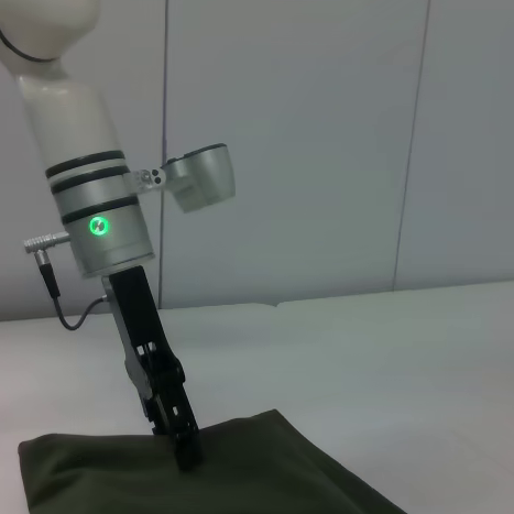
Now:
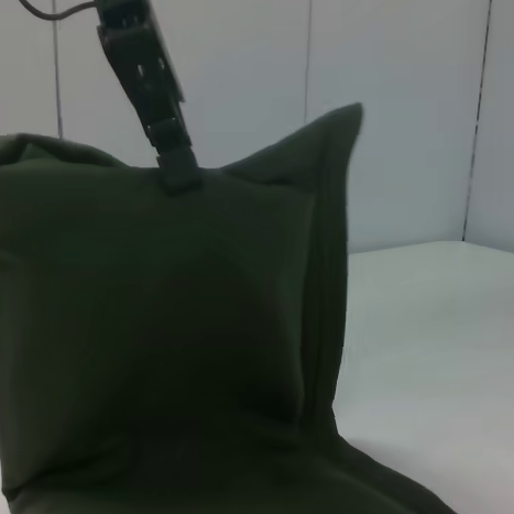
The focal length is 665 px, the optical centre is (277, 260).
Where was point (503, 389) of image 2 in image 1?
out of view
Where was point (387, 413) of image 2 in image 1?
[474, 484]
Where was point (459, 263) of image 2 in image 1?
out of view
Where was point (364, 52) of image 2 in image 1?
[480, 76]
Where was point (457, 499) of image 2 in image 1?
out of view
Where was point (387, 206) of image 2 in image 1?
[493, 238]
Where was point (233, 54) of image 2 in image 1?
[341, 76]
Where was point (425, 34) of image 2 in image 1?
out of view
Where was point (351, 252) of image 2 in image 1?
[449, 284]
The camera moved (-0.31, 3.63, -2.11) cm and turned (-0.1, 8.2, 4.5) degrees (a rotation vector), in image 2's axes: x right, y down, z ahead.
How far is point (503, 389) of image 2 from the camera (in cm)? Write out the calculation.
Match in image 1: out of view, so can't triangulate
Depth by eye ≈ 62.3 cm
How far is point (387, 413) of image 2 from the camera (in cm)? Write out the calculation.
Match in image 1: (474, 484)
Lens distortion: small
With the camera's turn undone = (474, 484) rotated by (0.1, -8.2, -4.5) degrees = (390, 463)
Shift in y = 463 - 413 = 50 px
Pixels from centre = 463 - 260 = 203 px
Depth = (focal length · move down - pixels from centre · move ahead) / shift = (665 · 3.63 - 203 · (-2.11)) / 50 = (2413.95 - (-428.33)) / 50 = 2842.28 / 50 = 56.8 cm
